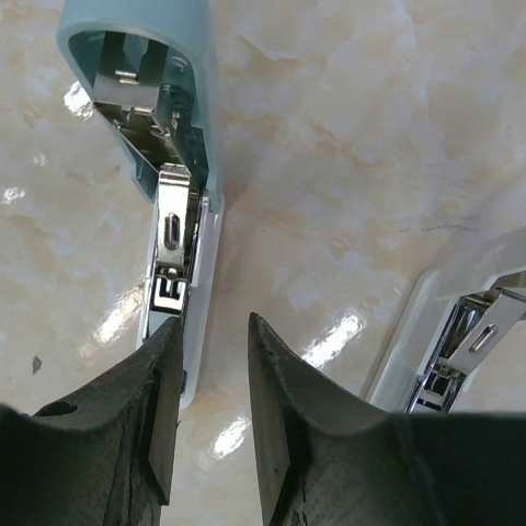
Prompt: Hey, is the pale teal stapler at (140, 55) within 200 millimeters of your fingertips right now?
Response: Yes.

